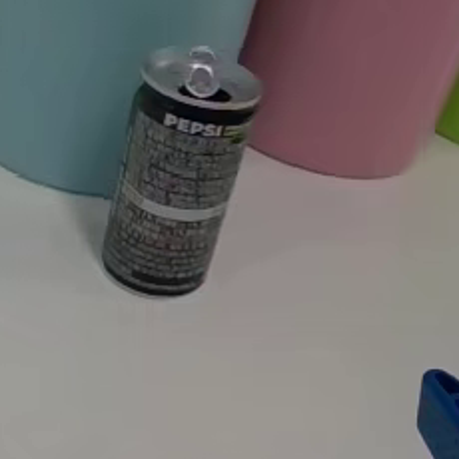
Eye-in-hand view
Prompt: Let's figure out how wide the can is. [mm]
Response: Around 48 millimeters.

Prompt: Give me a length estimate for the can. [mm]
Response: Around 113 millimeters.

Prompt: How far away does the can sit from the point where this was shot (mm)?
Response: Around 317 millimeters.

